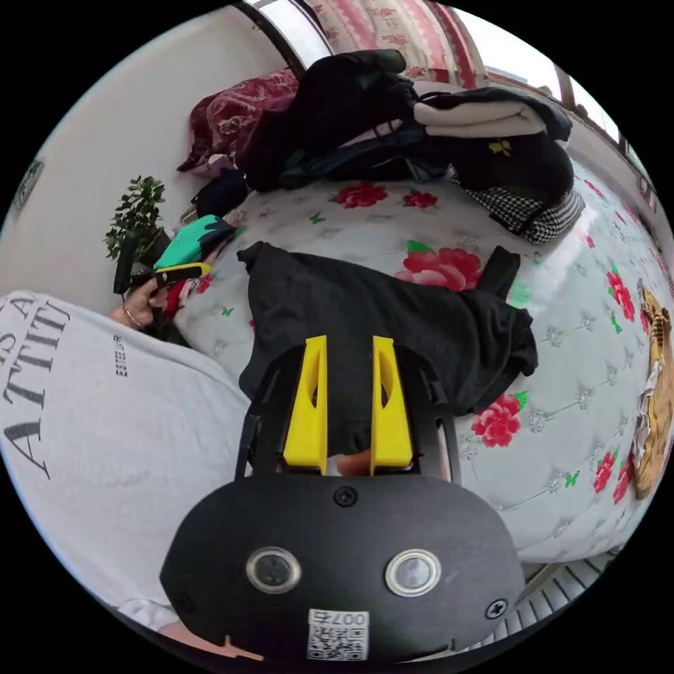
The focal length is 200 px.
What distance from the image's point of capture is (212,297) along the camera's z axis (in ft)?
1.46

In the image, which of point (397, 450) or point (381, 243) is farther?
point (381, 243)

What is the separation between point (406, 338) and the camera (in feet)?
0.84

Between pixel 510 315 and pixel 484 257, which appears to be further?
pixel 484 257

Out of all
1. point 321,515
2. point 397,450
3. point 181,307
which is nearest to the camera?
point 321,515

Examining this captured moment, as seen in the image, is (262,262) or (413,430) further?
(262,262)

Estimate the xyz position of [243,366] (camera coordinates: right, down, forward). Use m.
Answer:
(-0.173, 0.042, 0.332)

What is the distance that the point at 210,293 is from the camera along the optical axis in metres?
0.46

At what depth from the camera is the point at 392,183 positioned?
0.40 m

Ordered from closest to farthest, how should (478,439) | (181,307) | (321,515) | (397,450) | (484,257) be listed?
1. (321,515)
2. (397,450)
3. (478,439)
4. (484,257)
5. (181,307)

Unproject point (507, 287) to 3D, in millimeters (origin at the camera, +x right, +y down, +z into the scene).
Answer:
(259, -86, 229)

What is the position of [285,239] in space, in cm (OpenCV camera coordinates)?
(-12.9, -25.4, 43.0)

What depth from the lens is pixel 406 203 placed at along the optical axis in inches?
14.06

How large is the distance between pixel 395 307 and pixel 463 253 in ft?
0.55

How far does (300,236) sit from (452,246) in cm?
32.7

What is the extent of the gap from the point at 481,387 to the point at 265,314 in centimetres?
36.6

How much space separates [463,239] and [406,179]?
264 millimetres

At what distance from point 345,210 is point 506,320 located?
40.6 cm

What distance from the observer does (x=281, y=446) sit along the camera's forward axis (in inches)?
2.43

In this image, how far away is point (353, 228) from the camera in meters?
0.37

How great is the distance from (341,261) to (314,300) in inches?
3.50

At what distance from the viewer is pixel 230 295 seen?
42.1 centimetres

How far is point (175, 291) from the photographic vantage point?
0.46 metres
